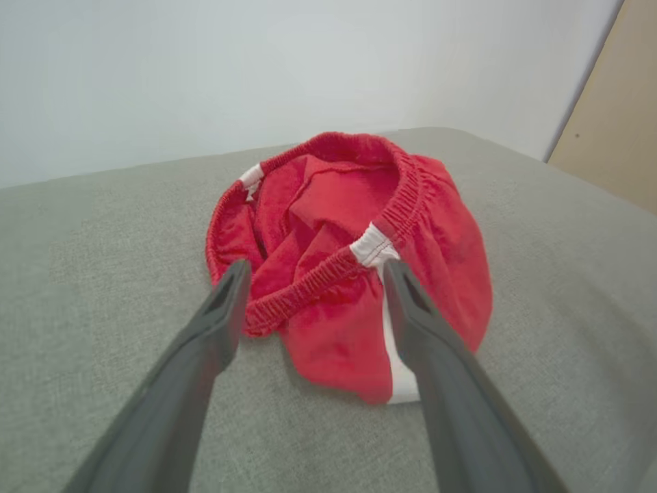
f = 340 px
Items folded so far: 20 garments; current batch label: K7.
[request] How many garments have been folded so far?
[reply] 20 garments.
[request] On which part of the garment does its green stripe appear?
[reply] The stripe is white, not green.
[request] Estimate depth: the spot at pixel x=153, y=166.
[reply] about 15.5 inches
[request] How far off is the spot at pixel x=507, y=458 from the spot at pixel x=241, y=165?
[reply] about 15.5 inches
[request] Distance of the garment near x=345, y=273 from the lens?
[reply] about 6.8 inches
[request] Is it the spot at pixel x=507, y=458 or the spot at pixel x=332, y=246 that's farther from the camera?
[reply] the spot at pixel x=332, y=246
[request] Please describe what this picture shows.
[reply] A crumpled red garment with white stripes and a gathered elastic band lies on a grey surface, with two dark gripper fingers in the foreground and a pale wall behind.
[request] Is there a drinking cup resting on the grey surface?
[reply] No, there is no drinking cup on the grey surface.
